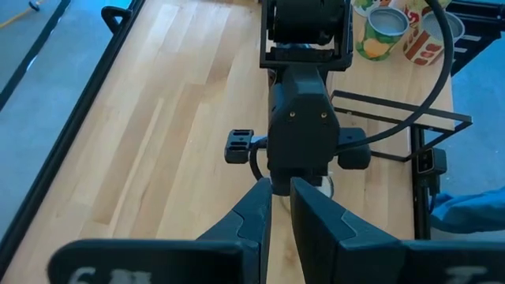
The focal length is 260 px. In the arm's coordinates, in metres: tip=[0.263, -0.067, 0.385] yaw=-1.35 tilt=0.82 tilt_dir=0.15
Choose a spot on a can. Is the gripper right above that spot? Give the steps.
Can: pixel (387, 24)
Where the gripper would land: (246, 253)
Gap right in the image: about 0.216 m
Gap up in the image: about 0.327 m
Image right, in the arm's axes = (cos(yaw), sin(yaw)) = (cos(-1.35), sin(-1.35)) = (0.219, -0.976)
Image up, in the arm's axes = (-sin(yaw), cos(yaw)) = (0.976, 0.219)
Move = gap right * image right + gap up * image up = 0.216 * (0.219, -0.976) + 0.327 * (0.976, 0.219) = (0.366, -0.139) m
Target = tip + move = (0.263, -0.067) + (0.366, -0.139) = (0.629, -0.206) m
Length of the move = sqrt(0.366^2 + (-0.139)^2) = 0.392 m
Lined up (within 0.02 m)? 0.392 >= 0.02, so no
